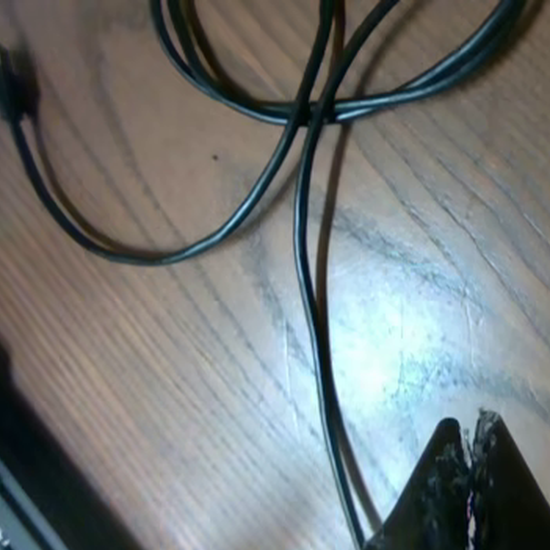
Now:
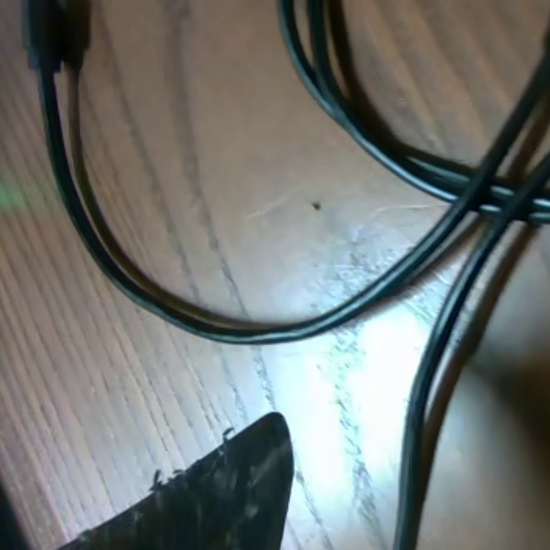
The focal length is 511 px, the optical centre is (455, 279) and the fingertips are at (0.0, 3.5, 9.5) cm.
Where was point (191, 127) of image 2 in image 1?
[123, 132]
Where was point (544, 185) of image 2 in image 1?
[338, 93]
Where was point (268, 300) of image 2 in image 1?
[199, 230]
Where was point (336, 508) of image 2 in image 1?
[275, 357]
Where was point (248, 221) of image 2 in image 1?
[175, 184]
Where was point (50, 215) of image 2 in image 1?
[40, 224]
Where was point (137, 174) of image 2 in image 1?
[94, 175]
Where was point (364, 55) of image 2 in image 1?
[220, 50]
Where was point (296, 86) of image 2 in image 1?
[182, 82]
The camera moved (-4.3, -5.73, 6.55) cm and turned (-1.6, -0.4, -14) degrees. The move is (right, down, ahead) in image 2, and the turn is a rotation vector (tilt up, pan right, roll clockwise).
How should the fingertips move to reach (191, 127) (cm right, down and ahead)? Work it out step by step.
In image 1: (123, 132)
Lens distortion: small
Corrected for the turn = (123, 132) rotated by (1.6, 0.4, 14) degrees = (172, 41)
Parallax in y = 41 − 127 = -86 px
Pixels from centre = 41 − 279 = -238 px
Depth = (focal length × move down − pixels from centre × move ahead) / parallax = (511 × (-5.73) − (-238) × 6.55) / (-86) = (-2928.03 − (-1558.9)) / (-86) = -1369.13 / (-86) = 15.9 cm
Right of the camera = (x − centre x) × depth / focal length = (191 − 455) × 15.9 / 511 = -8.2 cm
Down from the camera = (y − centre y) × depth / focal length = (127 − 279) × 15.9 / 511 = -4.7 cm
From the fingertips = (right, down, depth) − fingertips = (-8.2, -4.7, 15.9) − (0.0, 3.5, 9.5) = (-8.2, -8.2, 6.4) cm
Between the fingers? no
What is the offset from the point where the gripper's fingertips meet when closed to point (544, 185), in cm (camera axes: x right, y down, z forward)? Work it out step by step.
In image 1: (338, 93)
Lens distortion: small
Corrected for the turn = (338, 93) rotated by (1.6, 0.4, 14) degrees = (391, 54)
Parallax in x = 391 − 544 = -153 px
Pixels from centre = 391 − 455 = -64 px
Depth = (focal length × move right − pixels from centre × move ahead) / parallax = (511 × (-4.3) − (-64) × 6.55) / (-153) = (-2197.3 − (-419.2)) / (-153) = -1778.1 / (-153) = 11.6 cm
Right of the camera = (x − centre x) × depth / focal length = (544 − 455) × 11.6 / 511 = 2.0 cm
Down from the camera = (y − centre y) × depth / focal length = (185 − 279) × 11.6 / 511 = -2.1 cm
From the fingertips = (right, down, depth) − fingertips = (2.0, -2.1, 11.6) − (0.0, 3.5, 9.5) = (2.0, -5.6, 2.1) cm
Between the fingers? no
